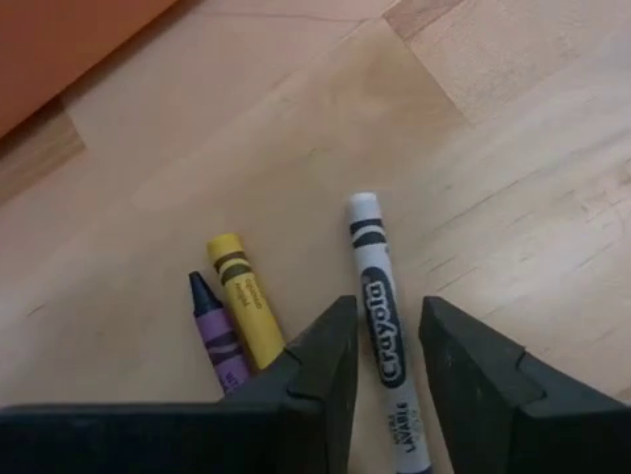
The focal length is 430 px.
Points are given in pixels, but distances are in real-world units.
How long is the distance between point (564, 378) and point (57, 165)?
148mm

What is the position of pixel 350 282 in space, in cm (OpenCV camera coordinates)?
(1.0, 1.2, 11.3)

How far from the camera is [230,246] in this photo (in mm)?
116

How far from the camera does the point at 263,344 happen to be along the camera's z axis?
109mm

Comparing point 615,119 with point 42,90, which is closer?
point 615,119

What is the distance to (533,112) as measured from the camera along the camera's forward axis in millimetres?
109

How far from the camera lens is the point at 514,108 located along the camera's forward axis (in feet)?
0.362

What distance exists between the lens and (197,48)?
0.440ft

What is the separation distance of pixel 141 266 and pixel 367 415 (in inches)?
3.00

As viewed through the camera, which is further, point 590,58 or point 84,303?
point 84,303

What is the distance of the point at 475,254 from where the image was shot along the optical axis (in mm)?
107

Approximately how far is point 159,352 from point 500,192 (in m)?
0.103

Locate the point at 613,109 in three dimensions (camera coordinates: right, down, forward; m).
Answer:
(0.078, -0.033, 0.105)

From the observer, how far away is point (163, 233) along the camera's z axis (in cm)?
12.8

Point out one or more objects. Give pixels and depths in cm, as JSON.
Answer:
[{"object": "white crayon", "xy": [381, 316], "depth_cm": 10.4}, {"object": "purple crayon", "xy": [214, 335], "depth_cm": 11.2}, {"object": "yellow crayon", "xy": [245, 296], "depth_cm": 11.2}]

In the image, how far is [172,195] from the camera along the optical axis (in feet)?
0.422

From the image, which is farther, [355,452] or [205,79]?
[205,79]

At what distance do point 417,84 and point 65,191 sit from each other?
0.362 ft
